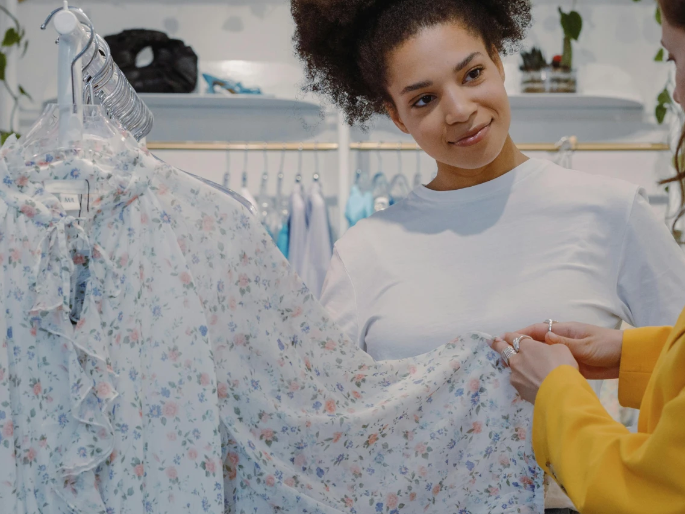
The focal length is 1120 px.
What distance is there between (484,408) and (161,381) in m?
0.46

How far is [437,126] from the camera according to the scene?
5.53 ft

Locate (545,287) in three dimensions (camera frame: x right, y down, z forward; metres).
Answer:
(0.30, 0.04, 1.62)

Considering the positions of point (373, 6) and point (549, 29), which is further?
point (549, 29)

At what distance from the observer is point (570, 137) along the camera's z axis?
4.30 m

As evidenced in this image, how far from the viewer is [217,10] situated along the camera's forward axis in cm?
470

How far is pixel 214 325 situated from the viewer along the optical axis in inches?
60.4

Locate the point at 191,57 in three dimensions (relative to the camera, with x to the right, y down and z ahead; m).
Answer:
(-0.59, -0.78, 4.40)

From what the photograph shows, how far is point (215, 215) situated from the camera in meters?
1.55

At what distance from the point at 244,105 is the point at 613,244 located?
3003 mm

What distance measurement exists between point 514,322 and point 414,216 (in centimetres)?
26

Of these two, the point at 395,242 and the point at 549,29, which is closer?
the point at 395,242

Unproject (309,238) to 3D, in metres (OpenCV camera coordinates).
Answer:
(-0.12, -0.07, 4.01)

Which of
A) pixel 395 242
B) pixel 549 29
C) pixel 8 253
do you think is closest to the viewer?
pixel 8 253

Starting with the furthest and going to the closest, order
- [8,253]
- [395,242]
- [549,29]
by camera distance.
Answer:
[549,29]
[395,242]
[8,253]

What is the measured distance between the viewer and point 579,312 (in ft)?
5.26

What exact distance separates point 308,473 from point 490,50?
73 centimetres

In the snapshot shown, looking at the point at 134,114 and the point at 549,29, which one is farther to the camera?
the point at 549,29

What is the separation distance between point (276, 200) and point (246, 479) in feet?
9.74

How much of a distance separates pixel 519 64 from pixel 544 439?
133 inches

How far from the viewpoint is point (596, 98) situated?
428 centimetres

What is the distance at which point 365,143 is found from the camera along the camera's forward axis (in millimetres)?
4449

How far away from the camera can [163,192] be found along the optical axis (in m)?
1.54
